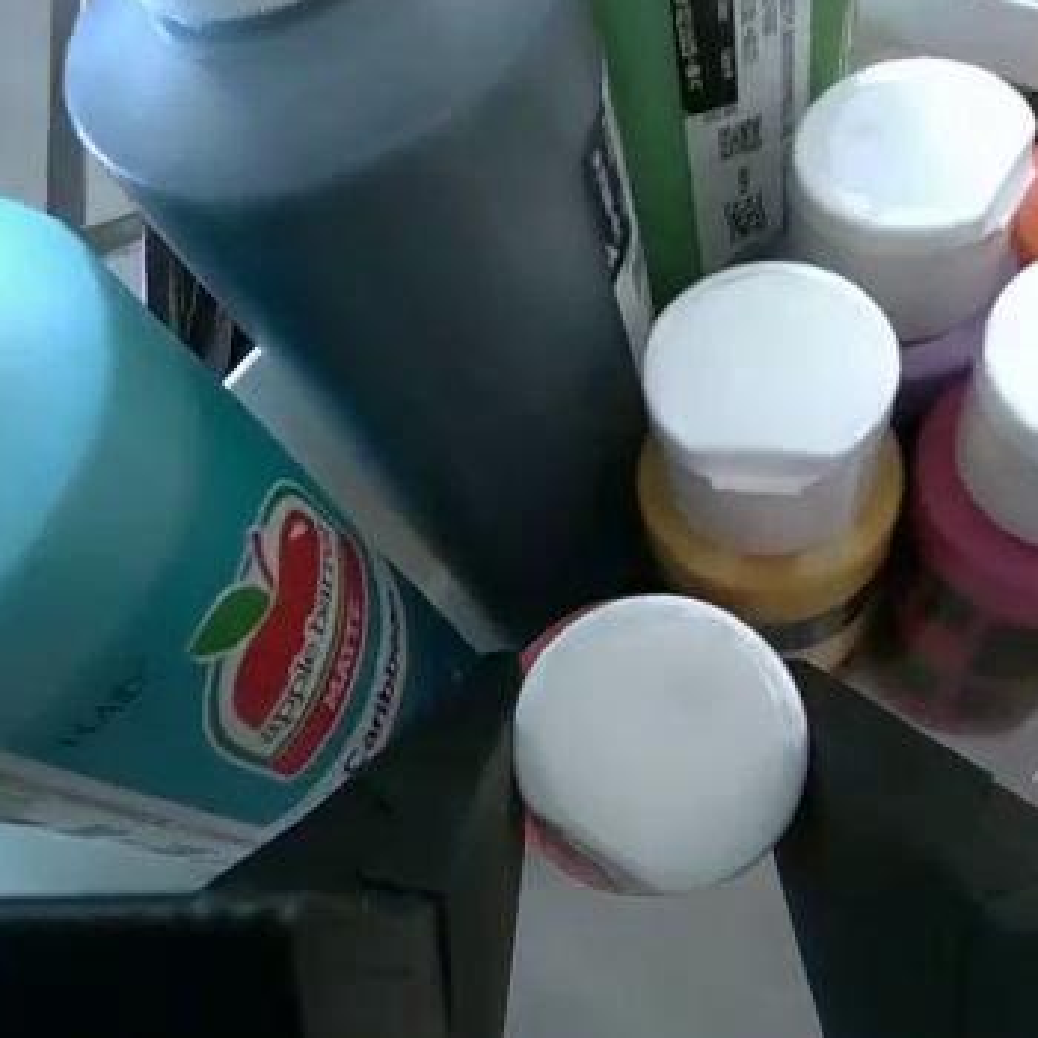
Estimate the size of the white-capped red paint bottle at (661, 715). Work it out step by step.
True size ≈ 2.6 cm
Edges: (661, 594), (661, 894)
Size in the image = 894 − 594 = 300 px
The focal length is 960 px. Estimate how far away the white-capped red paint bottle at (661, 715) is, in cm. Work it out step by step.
Distance from the camera = focal length × true size / size in the image = 960 × 2.6 / 300 = 8.3 cm
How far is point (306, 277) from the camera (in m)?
0.084
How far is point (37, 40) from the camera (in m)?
1.824
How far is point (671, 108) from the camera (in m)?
0.113
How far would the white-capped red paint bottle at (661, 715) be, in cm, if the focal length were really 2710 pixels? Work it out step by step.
Distance from the camera = focal length × true size / size in the image = 2710 × 2.6 / 300 = 23.5 cm
